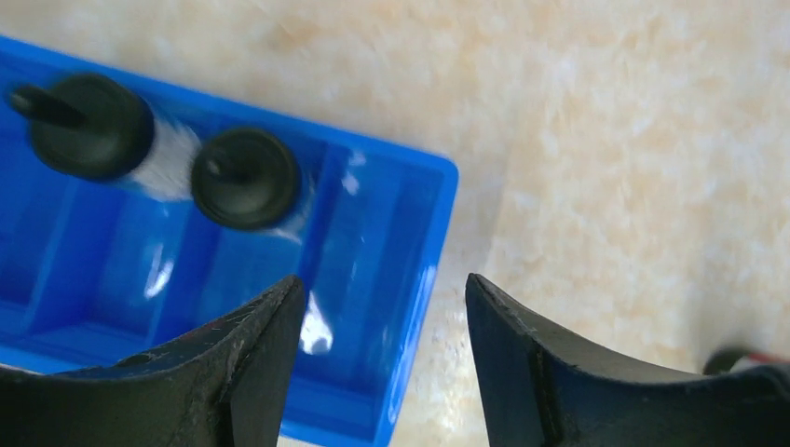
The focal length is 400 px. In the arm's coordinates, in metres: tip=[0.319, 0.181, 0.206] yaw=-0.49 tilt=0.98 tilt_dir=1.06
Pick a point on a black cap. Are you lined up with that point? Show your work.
Black cap: at (245, 168)
Where the gripper would land if lowered straight down: (381, 275)
Gap right in the picture ≈ -0.076 m
Gap up in the picture ≈ 0.060 m
Picture right, in the arm's axes = (cos(yaw), sin(yaw)) = (cos(-0.49), sin(-0.49)) = (0.882, -0.471)
Picture up, in the arm's axes = (-sin(yaw), cos(yaw)) = (0.471, 0.882)
Move = gap right × picture right + gap up × picture up = -0.076 × (0.882, -0.471) + 0.060 × (0.471, 0.882) = (-0.039, 0.089) m
New position = tip + move = (0.319, 0.181) + (-0.039, 0.089) = (0.280, 0.270) m
Length of the move = √((-0.039)² + 0.089²) = 0.097 m
Lined up (within 0.02 m)? 0.097 ≥ 0.02, so no
